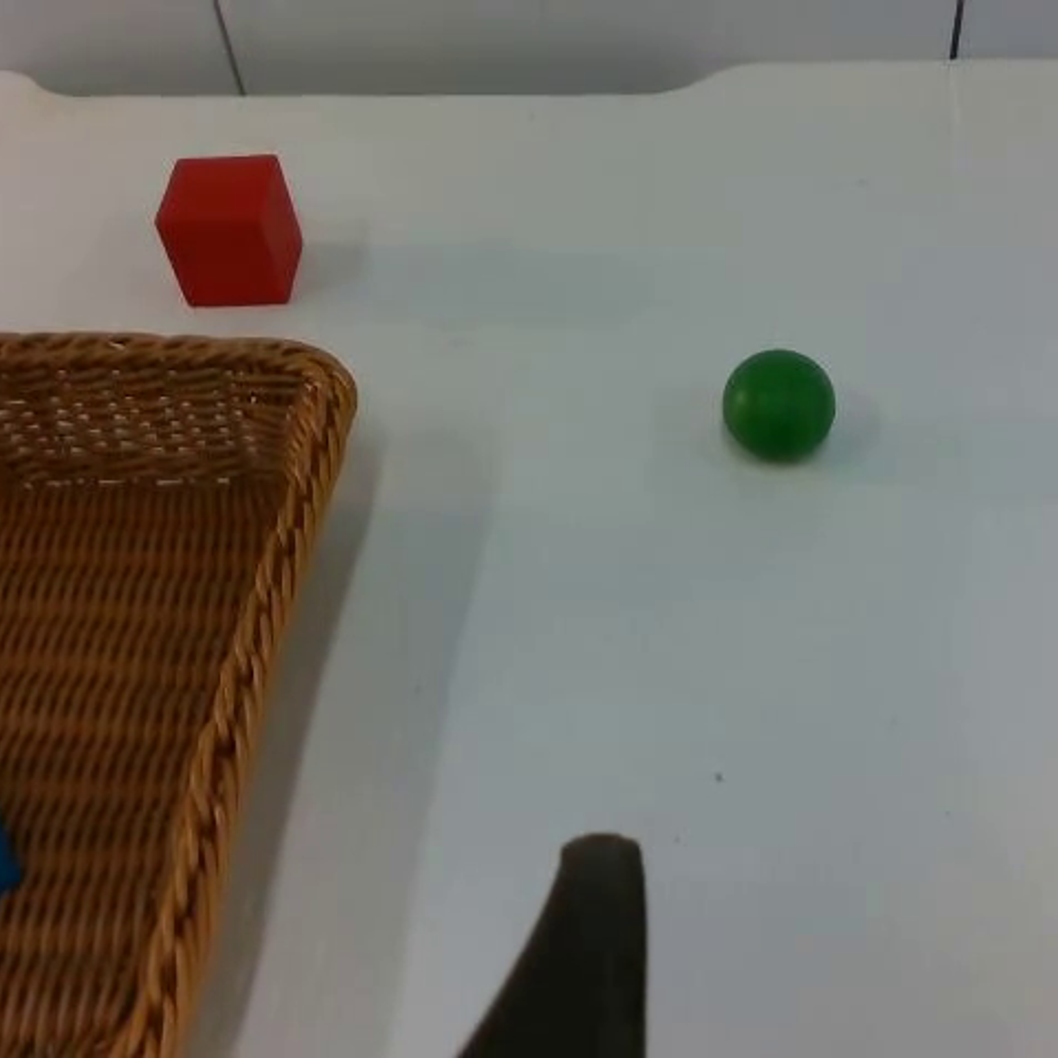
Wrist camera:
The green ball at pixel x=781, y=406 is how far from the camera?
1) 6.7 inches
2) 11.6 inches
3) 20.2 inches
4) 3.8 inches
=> 3
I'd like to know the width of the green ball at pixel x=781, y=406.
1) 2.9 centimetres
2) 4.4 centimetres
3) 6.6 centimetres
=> 2
